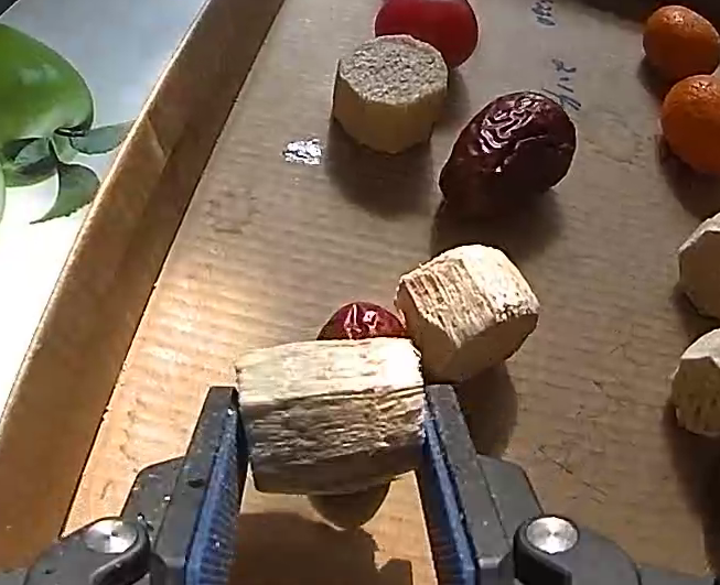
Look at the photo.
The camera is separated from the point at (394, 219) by 180 mm.
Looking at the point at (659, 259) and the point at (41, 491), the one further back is the point at (659, 259).
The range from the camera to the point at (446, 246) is 178 mm.
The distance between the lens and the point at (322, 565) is 133 mm.
